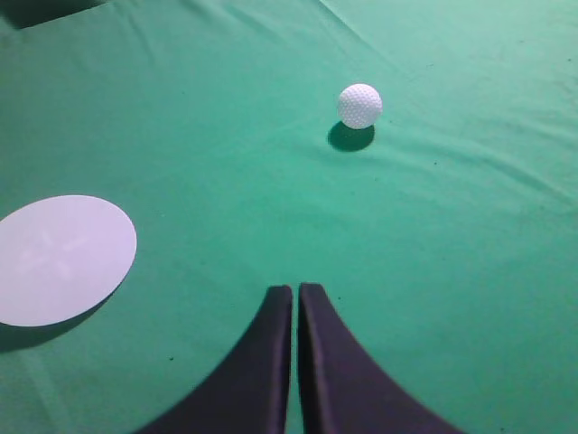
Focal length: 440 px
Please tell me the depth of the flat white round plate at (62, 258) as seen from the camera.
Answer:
It's about 34.1cm away.
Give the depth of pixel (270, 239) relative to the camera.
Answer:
It's about 34.4cm away.
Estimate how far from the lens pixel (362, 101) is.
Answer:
Close to 38.1cm.
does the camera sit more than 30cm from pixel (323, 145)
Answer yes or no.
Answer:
Yes
